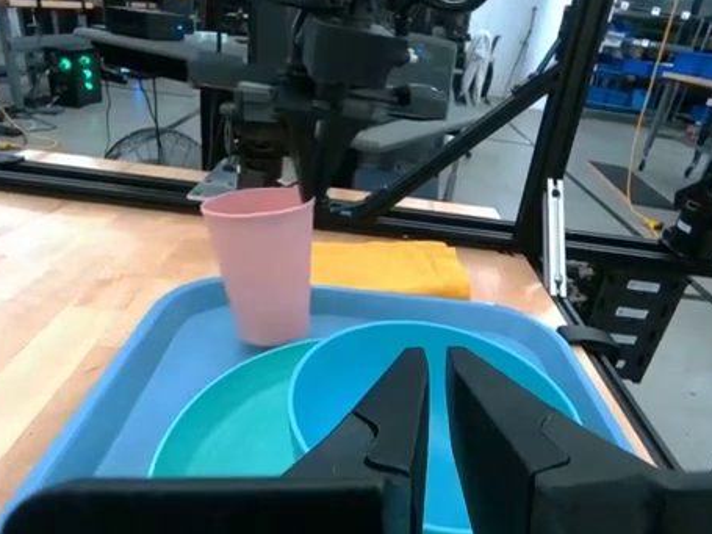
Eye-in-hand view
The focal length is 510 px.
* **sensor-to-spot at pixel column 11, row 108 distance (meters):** 3.93
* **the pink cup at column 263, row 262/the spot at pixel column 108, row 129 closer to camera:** pink cup at column 263, row 262
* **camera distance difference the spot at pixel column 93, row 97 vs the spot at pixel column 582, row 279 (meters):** 3.78
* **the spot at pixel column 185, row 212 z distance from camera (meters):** 0.66
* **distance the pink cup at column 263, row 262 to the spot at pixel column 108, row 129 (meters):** 3.98
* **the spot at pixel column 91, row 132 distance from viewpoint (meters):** 3.81
